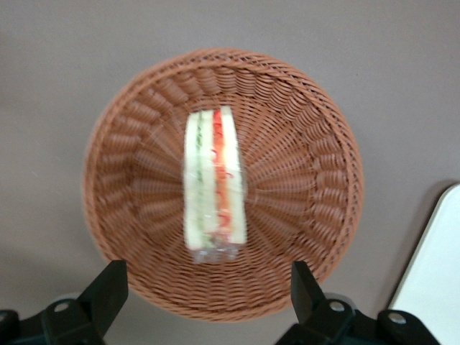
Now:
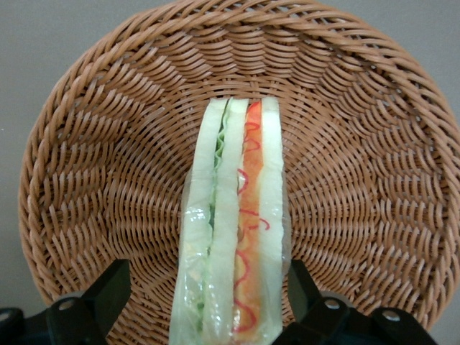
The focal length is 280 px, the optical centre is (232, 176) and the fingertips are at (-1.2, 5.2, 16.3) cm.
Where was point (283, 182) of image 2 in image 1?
[239, 153]
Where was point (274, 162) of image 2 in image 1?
[231, 142]
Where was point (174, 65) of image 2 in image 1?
[165, 98]
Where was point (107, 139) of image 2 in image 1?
[129, 150]
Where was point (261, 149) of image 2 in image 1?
[223, 136]
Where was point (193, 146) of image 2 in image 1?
[183, 144]
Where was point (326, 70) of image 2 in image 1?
[256, 84]
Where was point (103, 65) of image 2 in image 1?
[124, 105]
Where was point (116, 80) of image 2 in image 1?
[132, 112]
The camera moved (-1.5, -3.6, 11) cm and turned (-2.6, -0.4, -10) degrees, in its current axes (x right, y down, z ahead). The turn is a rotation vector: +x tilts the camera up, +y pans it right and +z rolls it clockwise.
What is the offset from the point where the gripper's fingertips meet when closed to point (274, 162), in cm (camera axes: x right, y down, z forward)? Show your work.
In image 1: (231, 142)
Lens distortion: small
Corrected for the turn = (231, 142) rotated by (2.6, 0.4, 10) degrees = (240, 130)
Parallax in x = 240 - 274 = -34 px
Pixels from centre = 240 - 232 = 8 px
Depth = (focal length * move right - pixels from centre * move ahead) / parallax = (280 * (-1.5) - 8 * 11) / (-34) = (-420 - 88) / (-34) = -508 / (-34) = 14.9 cm
Right of the camera = (x - centre x) * depth / focal length = (274 - 232) * 14.9 / 280 = 2.2 cm
Down from the camera = (y - centre y) * depth / focal length = (162 - 176) * 14.9 / 280 = -0.7 cm
From the fingertips = (right, down, depth) - fingertips = (2.2, -0.7, 14.9) - (-1.2, 5.2, 16.3) = (3.4, -5.9, -1.4) cm
Between the fingers? no
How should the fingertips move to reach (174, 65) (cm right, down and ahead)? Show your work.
In image 1: (165, 98)
Lens distortion: small
Corrected for the turn = (165, 98) rotated by (2.6, 0.4, 10) degrees = (182, 74)
Parallax in y = 74 - 65 = 9 px, too small to triangulate
Depth by eye ~ 18.0 cm
Right of the camera = (x - centre x) * depth / focal length = (174 - 232) * 18.0 / 280 = -3.7 cm
Down from the camera = (y - centre y) * depth / focal length = (65 - 176) * 18.0 / 280 = -7.1 cm
From the fingertips = (right, down, depth) - fingertips = (-3.7, -7.1, 18.0) - (-1.2, 5.2, 16.3) = (-2.5, -12.3, 1.7) cm
Between the fingers? no
